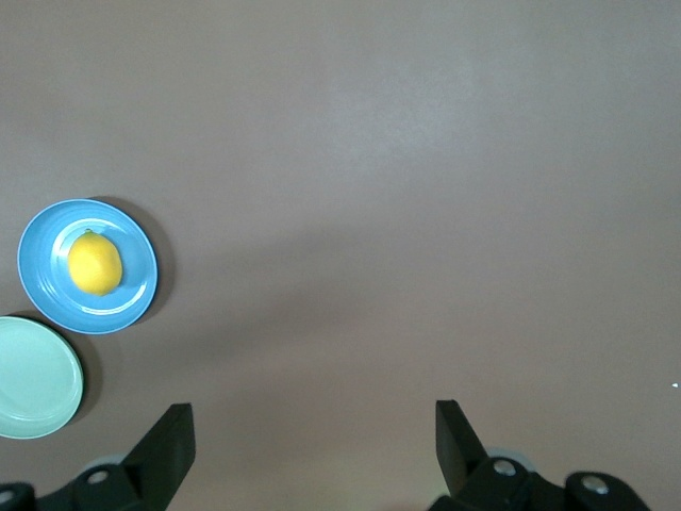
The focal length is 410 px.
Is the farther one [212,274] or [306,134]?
[212,274]

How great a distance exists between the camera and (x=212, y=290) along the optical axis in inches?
24.19

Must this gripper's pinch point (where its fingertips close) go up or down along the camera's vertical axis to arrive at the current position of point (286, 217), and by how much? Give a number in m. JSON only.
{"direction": "up", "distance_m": 0.117}

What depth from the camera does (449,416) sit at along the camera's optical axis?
0.13 meters

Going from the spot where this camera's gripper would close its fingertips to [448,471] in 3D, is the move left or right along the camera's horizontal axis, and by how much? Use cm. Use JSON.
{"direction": "right", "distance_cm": 4.5}

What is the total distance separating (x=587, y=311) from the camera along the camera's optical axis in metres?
0.62

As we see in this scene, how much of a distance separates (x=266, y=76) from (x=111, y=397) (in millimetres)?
545

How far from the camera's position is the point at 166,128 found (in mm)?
571

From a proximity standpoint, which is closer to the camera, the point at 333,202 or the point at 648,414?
the point at 333,202

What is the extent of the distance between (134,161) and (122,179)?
32 millimetres

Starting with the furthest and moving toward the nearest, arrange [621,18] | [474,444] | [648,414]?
[648,414] → [621,18] → [474,444]

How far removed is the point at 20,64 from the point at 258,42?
0.33 m

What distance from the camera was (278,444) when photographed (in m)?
0.66

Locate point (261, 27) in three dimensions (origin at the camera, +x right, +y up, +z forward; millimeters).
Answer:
(-109, 307, 546)

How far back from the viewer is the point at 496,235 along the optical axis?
59.8 centimetres

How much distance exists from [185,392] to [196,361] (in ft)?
0.18

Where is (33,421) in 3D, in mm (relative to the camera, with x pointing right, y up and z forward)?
(-485, -257, 639)

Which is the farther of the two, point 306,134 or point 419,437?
point 419,437

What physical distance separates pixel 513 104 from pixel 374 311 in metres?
0.35

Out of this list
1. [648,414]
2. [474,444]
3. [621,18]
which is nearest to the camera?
[474,444]

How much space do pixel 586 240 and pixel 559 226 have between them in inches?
1.87

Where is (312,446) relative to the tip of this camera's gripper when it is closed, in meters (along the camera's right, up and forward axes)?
(-0.039, -0.246, 0.499)

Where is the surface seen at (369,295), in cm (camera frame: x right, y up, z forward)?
(4.0, -5.7, 61.5)

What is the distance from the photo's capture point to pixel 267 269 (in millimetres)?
608

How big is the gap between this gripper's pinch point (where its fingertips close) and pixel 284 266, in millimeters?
452

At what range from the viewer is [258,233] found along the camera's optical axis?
59.8cm

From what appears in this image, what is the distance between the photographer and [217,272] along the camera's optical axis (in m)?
0.61
